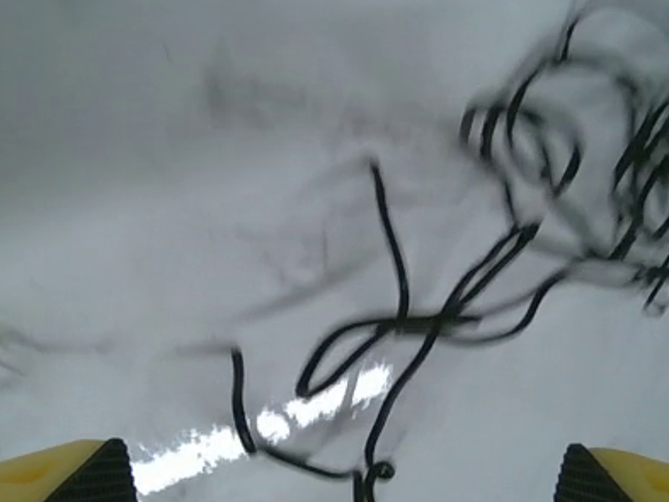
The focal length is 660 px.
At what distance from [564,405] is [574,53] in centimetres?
12.3

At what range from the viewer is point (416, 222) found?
197mm

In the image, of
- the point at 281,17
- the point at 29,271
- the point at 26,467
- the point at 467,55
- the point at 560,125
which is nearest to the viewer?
the point at 26,467

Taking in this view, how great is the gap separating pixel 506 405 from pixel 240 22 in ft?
0.489

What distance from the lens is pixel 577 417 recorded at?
9.57 inches

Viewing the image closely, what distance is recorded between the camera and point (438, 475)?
214mm

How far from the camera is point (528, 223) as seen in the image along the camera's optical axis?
0.716 feet

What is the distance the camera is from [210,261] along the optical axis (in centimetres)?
16.9

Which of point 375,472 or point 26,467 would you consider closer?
point 26,467

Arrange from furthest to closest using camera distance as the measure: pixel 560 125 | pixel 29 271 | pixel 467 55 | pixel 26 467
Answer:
1. pixel 560 125
2. pixel 467 55
3. pixel 29 271
4. pixel 26 467

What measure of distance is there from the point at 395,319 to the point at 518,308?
0.049 metres

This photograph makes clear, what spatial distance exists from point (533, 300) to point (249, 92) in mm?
120

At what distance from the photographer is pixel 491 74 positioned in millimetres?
203

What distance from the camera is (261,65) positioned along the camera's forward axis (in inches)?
6.62

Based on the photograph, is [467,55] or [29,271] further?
[467,55]

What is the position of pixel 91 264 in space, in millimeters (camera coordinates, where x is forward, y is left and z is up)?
(155, 57, -3)

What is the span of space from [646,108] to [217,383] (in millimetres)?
179

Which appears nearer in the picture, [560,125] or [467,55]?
[467,55]

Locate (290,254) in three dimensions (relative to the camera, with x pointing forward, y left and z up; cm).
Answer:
(17.9, 1.2, -0.1)

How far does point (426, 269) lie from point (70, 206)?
10.2 centimetres

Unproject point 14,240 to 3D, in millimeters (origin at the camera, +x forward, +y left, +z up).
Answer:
(146, 71, 2)

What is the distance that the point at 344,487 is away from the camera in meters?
0.197

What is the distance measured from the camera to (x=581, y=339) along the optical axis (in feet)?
0.782
